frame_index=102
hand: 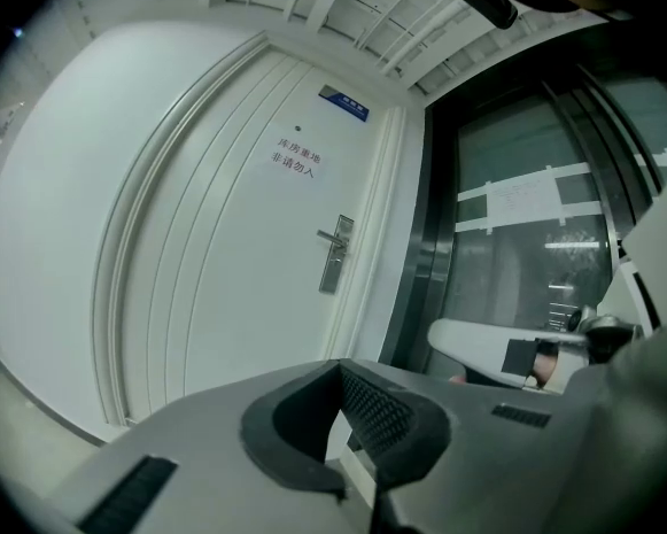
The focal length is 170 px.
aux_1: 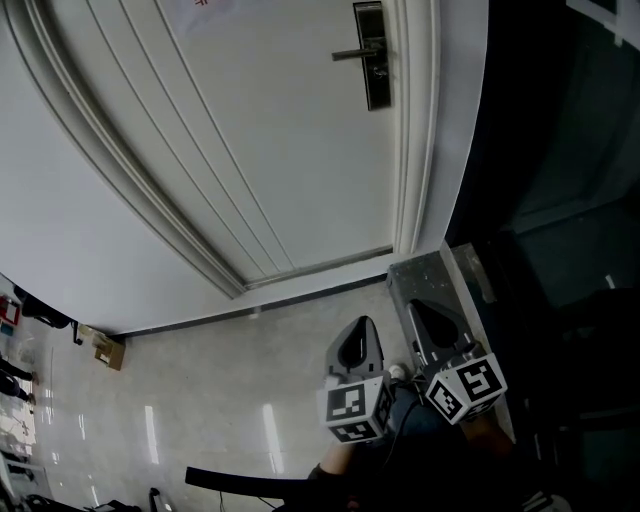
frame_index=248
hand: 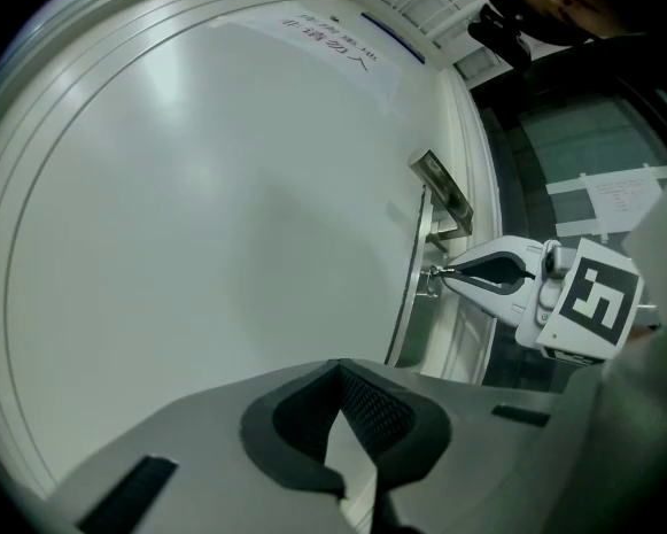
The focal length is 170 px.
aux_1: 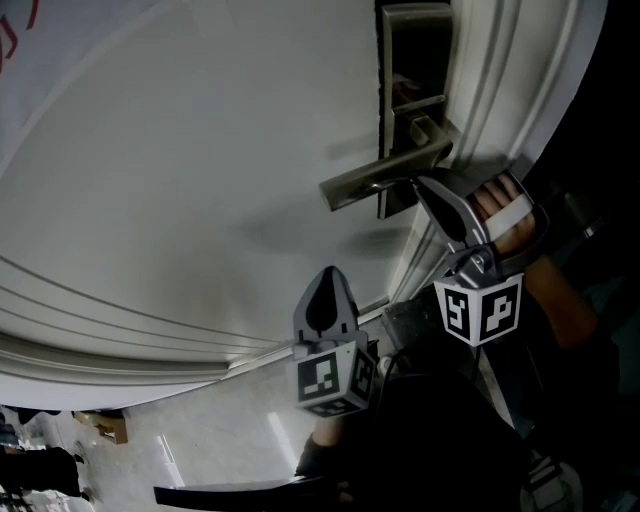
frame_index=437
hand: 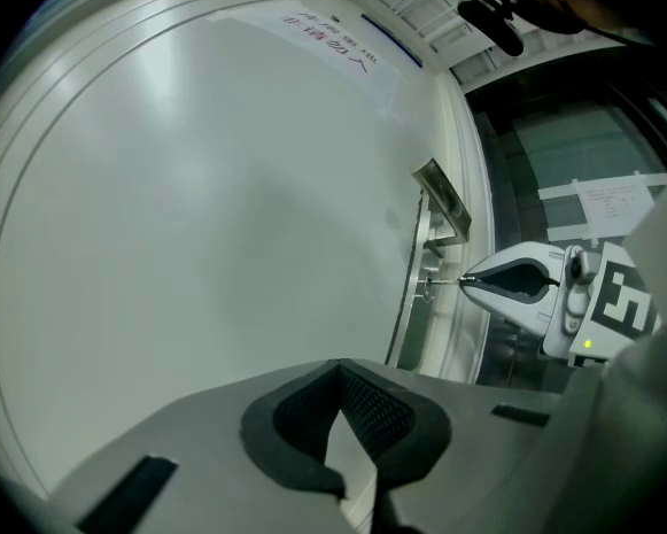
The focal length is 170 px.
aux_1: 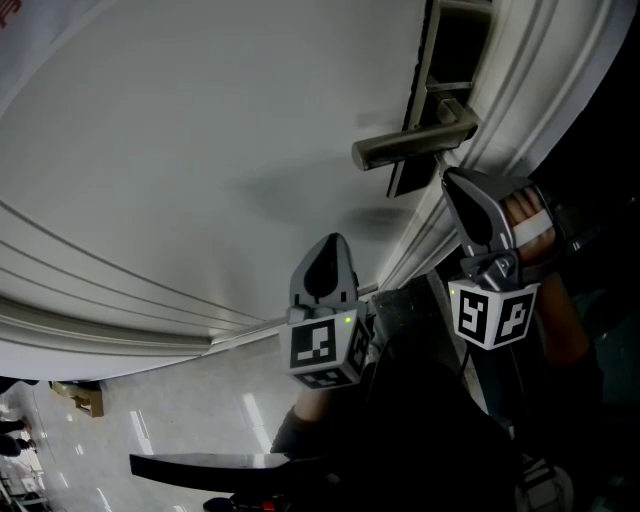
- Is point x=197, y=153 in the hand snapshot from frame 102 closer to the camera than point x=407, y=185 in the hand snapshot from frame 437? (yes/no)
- no
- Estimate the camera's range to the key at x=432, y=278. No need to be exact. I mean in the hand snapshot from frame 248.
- 0.21 m
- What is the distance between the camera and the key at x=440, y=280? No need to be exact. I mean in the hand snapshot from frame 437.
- 0.23 m
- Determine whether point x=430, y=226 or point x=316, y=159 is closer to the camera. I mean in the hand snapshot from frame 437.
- point x=316, y=159
